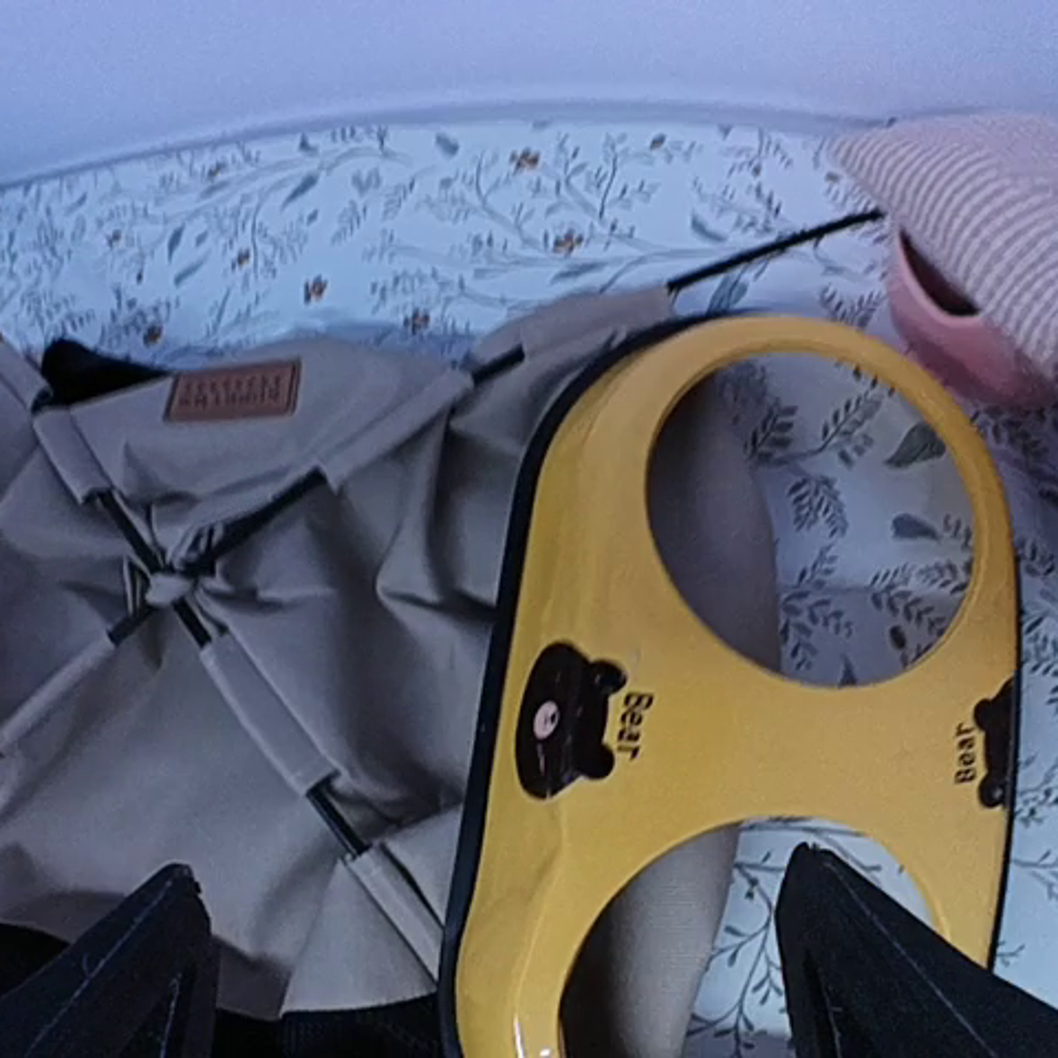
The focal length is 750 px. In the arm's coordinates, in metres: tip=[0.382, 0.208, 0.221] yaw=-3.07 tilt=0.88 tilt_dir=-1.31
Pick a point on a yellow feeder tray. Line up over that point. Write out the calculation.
Yellow feeder tray: pixel (613, 699)
Where the gripper would land: (597, 868)
Gap right in the picture ≈ 0.008 m
Gap up in the picture ≈ 0.051 m
Picture right, in the arm's axes = (cos(yaw), sin(yaw)) = (cos(-3.07), sin(-3.07)) = (-0.997, -0.072)
Picture up, in the arm's axes = (-sin(yaw), cos(yaw)) = (0.072, -0.997)
Move = gap right * picture right + gap up * picture up = 0.008 * (-0.997, -0.072) + 0.051 * (0.072, -0.997) = (-0.004, -0.051) m
Target = tip + move = (0.382, 0.208) + (-0.004, -0.051) = (0.378, 0.157) m
Distance to move = sqrt((-0.004)^2 + (-0.051)^2) = 0.051 m
Lined up to begin with (within 0.02 m)? 0.051 >= 0.02, so no
